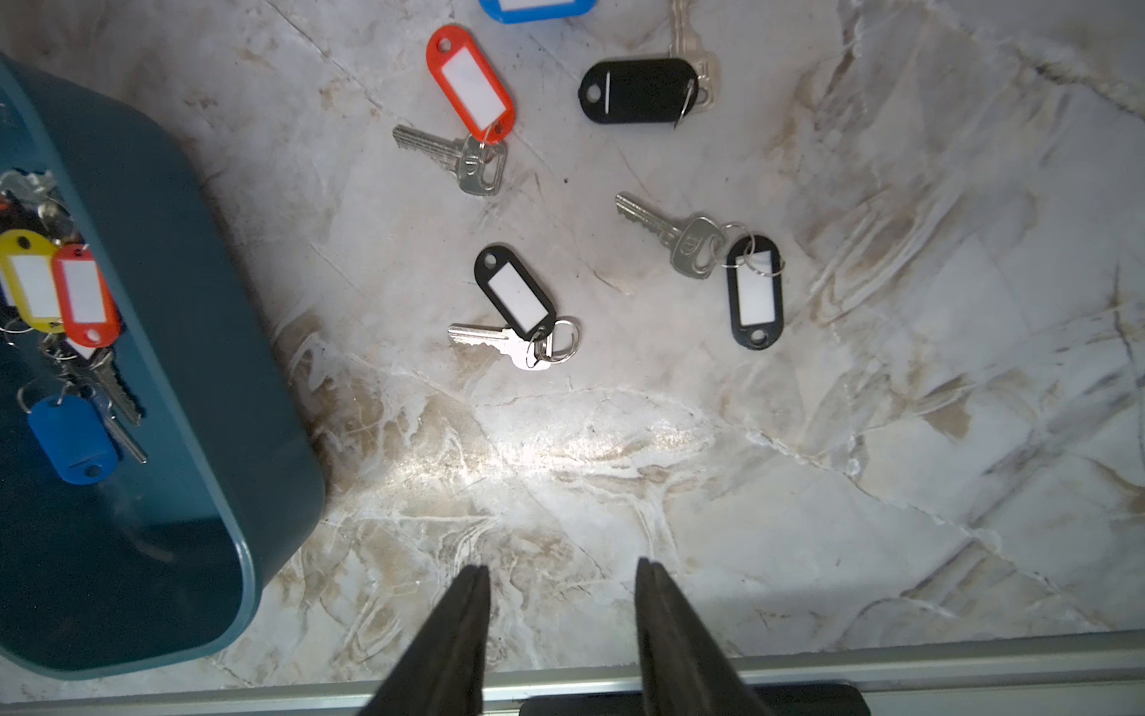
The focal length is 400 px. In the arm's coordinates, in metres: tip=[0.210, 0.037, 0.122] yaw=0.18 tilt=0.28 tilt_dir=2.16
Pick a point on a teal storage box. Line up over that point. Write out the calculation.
Teal storage box: at (204, 372)
Where the gripper would land: (592, 416)
Gap right in the image ≈ -0.154 m
Gap up in the image ≈ 0.029 m
Image right, in the arm's axes = (cos(yaw), sin(yaw)) = (cos(0.18), sin(0.18)) = (0.984, 0.179)
Image up, in the arm's axes = (-sin(yaw), cos(yaw)) = (-0.179, 0.984)
Move = gap right × image right + gap up × image up = -0.154 × (0.984, 0.179) + 0.029 × (-0.179, 0.984) = (-0.157, 0.001) m
New position = tip + move = (0.210, 0.037) + (-0.157, 0.001) = (0.053, 0.038) m
Distance to move = √((-0.157)² + 0.001²) = 0.157 m
Already lined up (within 0.02 m)? 0.157 ≥ 0.02, so no
